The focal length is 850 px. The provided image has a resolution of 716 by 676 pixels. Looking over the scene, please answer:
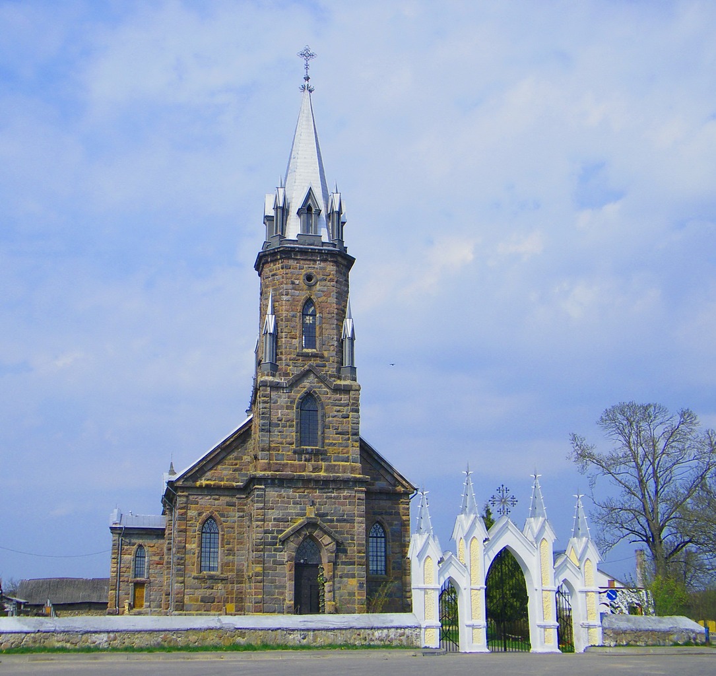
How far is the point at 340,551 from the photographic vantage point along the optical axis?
29656mm

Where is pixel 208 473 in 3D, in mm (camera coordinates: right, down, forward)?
(-5619, 5062, 31766)

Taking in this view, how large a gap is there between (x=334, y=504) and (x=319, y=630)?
330 inches

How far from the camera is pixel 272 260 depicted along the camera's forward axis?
32.7 meters

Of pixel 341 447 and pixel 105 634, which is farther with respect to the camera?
pixel 341 447

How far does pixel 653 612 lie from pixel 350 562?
1025cm

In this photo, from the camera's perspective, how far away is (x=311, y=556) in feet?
97.4

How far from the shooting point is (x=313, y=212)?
3319 cm

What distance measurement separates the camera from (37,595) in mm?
65625

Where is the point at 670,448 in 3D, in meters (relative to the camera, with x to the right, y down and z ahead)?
(12.89, 4.56, 34.97)

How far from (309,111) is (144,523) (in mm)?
22323

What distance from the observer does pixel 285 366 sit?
31266 millimetres

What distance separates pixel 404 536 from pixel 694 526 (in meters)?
12.1

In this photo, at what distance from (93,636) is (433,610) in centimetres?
892

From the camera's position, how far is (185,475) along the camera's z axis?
31.2 m

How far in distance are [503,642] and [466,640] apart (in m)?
2.37

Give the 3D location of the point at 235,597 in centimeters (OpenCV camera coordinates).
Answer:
(-445, 939, 3070)

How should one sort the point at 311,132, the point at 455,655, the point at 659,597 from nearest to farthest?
the point at 455,655
the point at 659,597
the point at 311,132

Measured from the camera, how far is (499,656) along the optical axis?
22422 mm

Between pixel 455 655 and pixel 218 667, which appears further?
pixel 455 655

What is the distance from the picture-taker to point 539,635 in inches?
950

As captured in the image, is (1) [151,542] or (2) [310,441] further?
(1) [151,542]

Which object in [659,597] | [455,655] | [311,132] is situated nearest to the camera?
[455,655]
